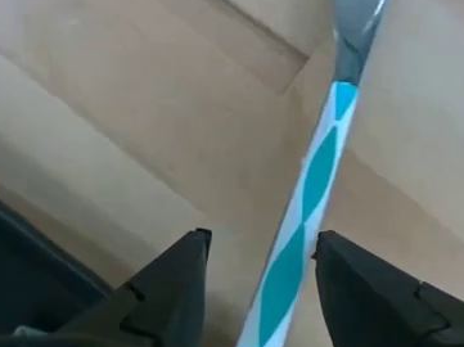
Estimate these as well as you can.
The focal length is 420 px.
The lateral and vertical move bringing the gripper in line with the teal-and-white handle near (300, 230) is 0.6 cm to the right and 1.0 cm up.
